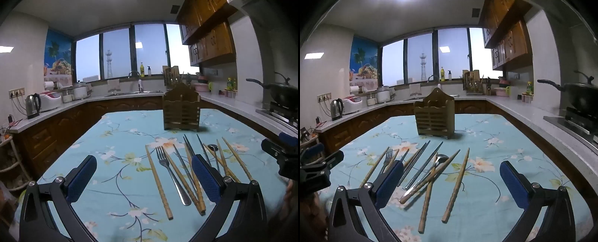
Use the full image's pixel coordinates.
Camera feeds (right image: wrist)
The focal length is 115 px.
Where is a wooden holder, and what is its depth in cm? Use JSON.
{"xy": [434, 116], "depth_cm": 41.1}
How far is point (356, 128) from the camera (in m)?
0.947
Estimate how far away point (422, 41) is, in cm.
180.4
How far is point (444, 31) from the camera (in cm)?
170.1
